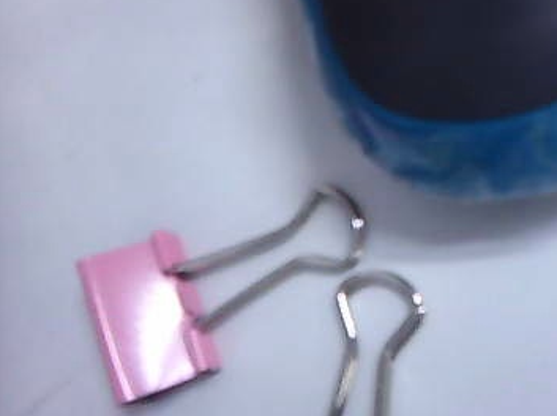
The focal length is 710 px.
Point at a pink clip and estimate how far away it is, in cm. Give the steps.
Pixel: (144, 309)
Edge pixels: (126, 248), (170, 386)
Apparent span = sqrt((170 - 126)^2 + (386 - 248)^2) = 145 px
Actual span: about 2.5 cm
Depth = focal length * actual span / apparent span = 710 * 2.5 / 145 = 12.2 cm
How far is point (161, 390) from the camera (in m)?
0.119
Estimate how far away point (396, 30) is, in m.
0.084
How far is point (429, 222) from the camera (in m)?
0.112
